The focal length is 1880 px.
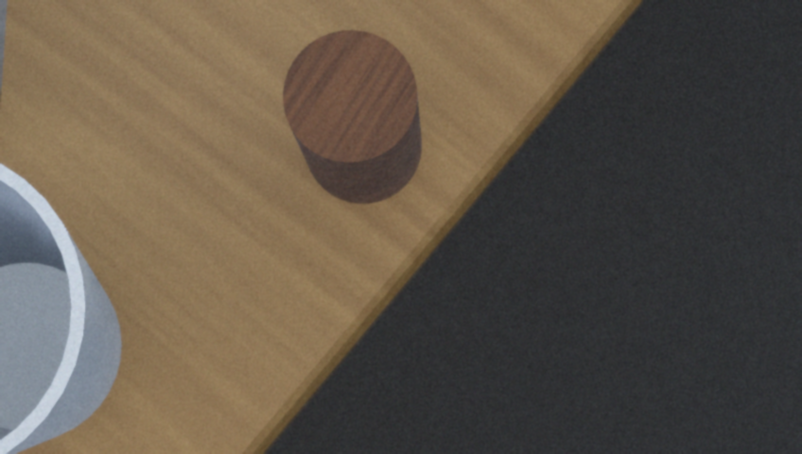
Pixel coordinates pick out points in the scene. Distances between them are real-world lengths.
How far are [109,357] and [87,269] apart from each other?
4.8 cm

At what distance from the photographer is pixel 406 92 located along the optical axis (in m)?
0.45

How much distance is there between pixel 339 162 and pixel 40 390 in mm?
117

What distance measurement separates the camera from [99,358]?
0.45 m

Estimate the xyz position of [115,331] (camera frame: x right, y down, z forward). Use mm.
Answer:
(-75, 27, 493)

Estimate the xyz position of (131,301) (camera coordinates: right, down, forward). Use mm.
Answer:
(-73, 20, 512)

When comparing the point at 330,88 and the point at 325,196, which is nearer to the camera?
the point at 330,88

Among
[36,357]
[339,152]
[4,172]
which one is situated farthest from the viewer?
[36,357]

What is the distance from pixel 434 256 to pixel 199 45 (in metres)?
0.80

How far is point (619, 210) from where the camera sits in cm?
131.9

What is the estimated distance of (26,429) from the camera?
1.316 ft

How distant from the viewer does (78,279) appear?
1.329 feet

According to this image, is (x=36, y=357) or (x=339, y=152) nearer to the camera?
(x=339, y=152)

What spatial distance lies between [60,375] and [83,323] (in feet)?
0.04

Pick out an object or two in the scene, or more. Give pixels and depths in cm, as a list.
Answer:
- cylinder (355, 115): 44.9 cm

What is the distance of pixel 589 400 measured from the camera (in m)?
1.30

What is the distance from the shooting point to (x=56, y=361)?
0.51m

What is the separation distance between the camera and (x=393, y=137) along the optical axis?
0.45 metres
